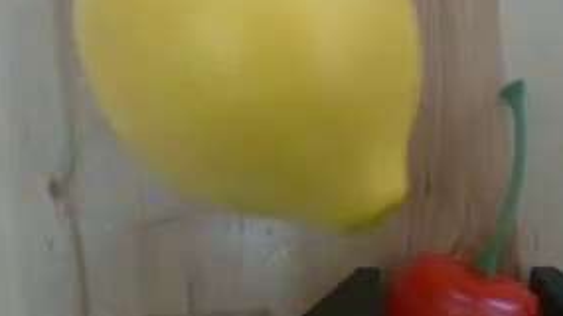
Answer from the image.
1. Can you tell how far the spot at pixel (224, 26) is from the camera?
approximately 7.2 centimeters
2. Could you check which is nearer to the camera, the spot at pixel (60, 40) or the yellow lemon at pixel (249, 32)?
the yellow lemon at pixel (249, 32)
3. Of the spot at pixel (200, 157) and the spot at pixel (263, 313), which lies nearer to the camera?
the spot at pixel (200, 157)
